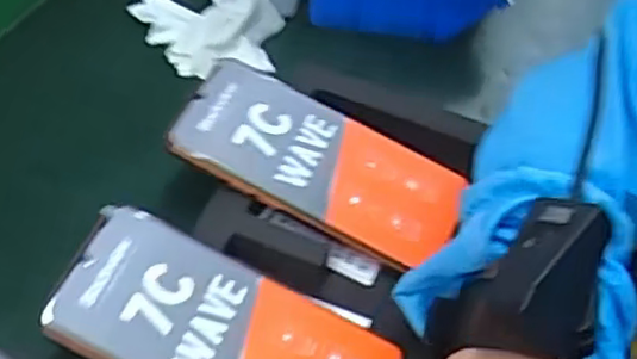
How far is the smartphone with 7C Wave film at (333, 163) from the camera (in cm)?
44.6
